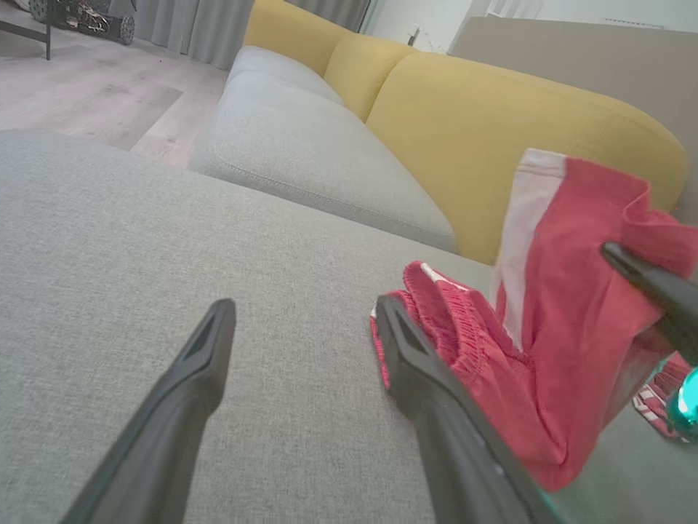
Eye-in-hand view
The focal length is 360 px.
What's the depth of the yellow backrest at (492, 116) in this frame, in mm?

about 879 mm

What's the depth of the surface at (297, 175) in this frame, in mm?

about 639 mm

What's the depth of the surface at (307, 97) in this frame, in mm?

about 1258 mm

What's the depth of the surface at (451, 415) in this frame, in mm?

about 70 mm

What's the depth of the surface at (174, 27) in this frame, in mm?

about 2996 mm

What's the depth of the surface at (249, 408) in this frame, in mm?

about 193 mm

